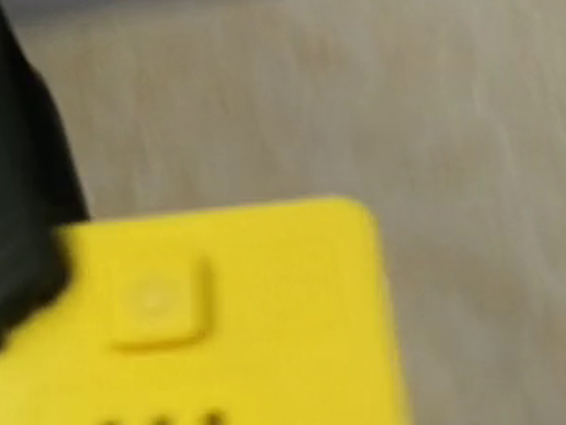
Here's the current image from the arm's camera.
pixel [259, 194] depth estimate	24.9 in
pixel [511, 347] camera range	22.1 in
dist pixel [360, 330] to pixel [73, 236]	1.5 in
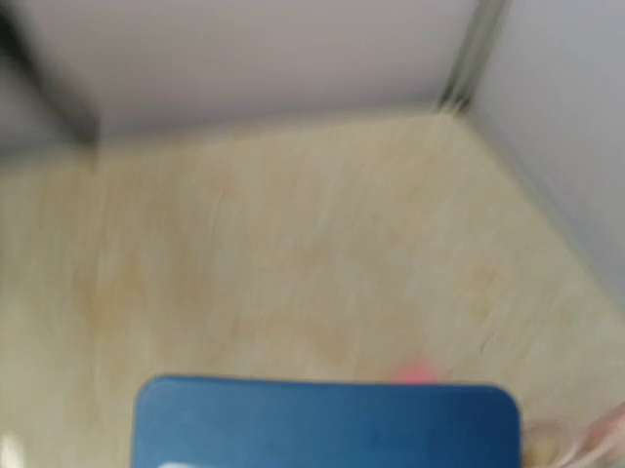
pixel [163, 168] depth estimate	22.0 in
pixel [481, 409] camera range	2.5 in
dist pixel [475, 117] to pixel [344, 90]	8.3 in
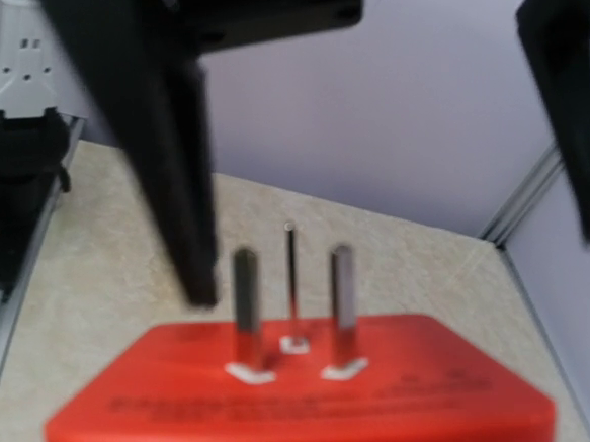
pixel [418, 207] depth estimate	34.7 in
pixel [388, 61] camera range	27.2 in
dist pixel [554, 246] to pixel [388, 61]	16.6 in
